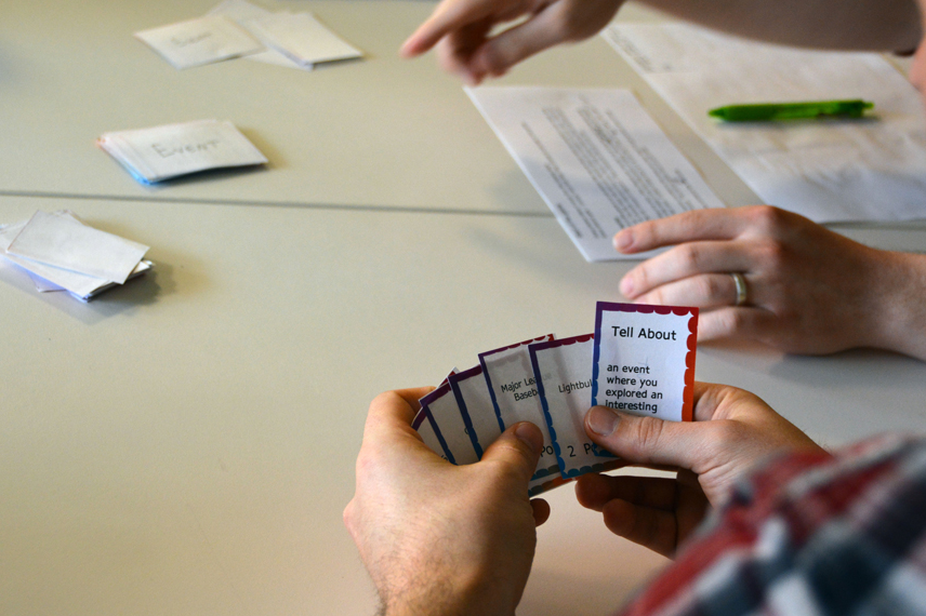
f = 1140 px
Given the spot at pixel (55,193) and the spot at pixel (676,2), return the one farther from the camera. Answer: The spot at pixel (676,2) sits farther back.
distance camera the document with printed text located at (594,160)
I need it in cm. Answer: Roughly 81.0cm from the viewpoint.
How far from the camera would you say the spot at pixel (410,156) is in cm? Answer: 79.0cm or so.
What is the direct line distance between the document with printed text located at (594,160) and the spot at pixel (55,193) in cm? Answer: About 36.2cm, straight-line.
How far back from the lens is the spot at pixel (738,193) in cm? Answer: That's 80.0cm.
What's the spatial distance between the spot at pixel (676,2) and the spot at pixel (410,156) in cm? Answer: Best guess: 23.0cm.
